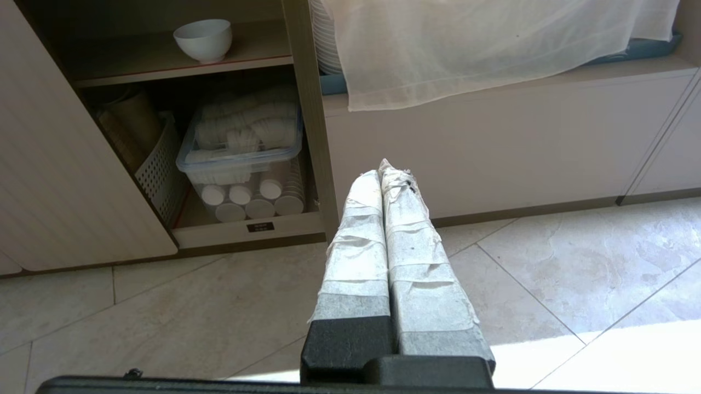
distance from the surface at [589, 374] to the surface at [571, 214], in centimetres? No need to be exact. Tell me briefly. Answer: About 46 cm.
Find the depth of the surface at [489, 121]. Use centimetres. No need to be exact. Answer in a sentence. Answer: It's roughly 81 cm from the lens.
Given the surface at [81, 334] and the surface at [589, 374], return the one farther from the camera. Answer in a sentence. Answer: That's the surface at [81, 334].
Between the surface at [21, 277] and the surface at [504, 51], which is nearer the lens? Answer in a sentence. Answer: The surface at [504, 51] is nearer the lens.
Depth of the surface at [379, 130] from the viewer, in centimetres? No need to be exact. Answer in a sentence. Answer: That's 80 cm.
